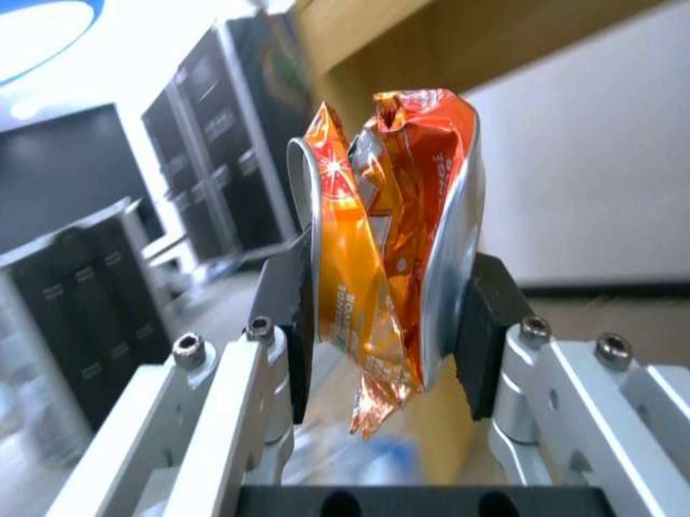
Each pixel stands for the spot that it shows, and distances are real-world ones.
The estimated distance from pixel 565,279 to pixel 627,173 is 28.4 centimetres.
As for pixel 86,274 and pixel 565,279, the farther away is pixel 86,274.
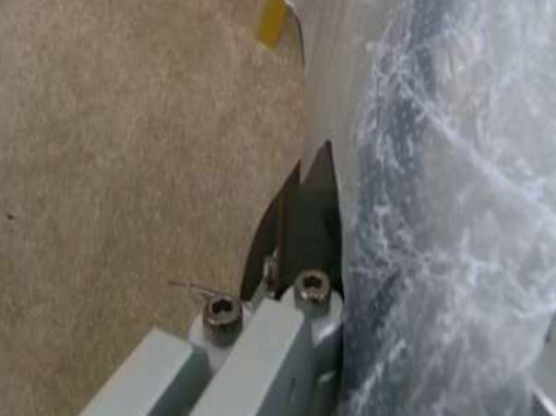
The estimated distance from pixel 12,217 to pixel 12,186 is 2.2 centimetres.
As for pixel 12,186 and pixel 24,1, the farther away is pixel 24,1.
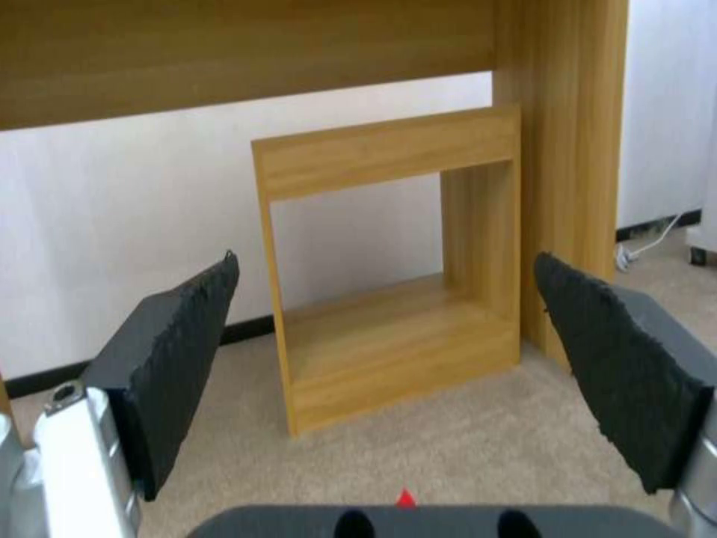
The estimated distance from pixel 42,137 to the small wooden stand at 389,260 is 108.3 centimetres.
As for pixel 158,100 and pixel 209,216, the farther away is pixel 209,216.
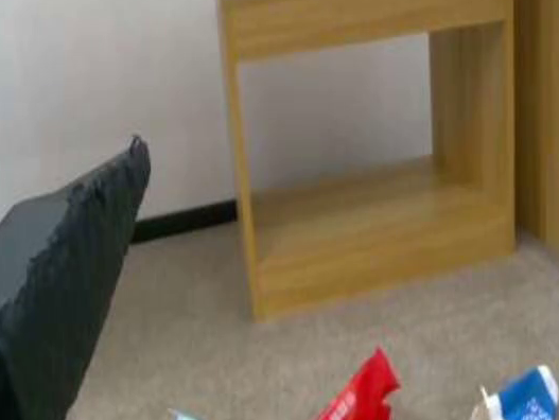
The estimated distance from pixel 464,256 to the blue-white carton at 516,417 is 44.1 centimetres.
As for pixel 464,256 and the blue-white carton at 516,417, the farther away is pixel 464,256.
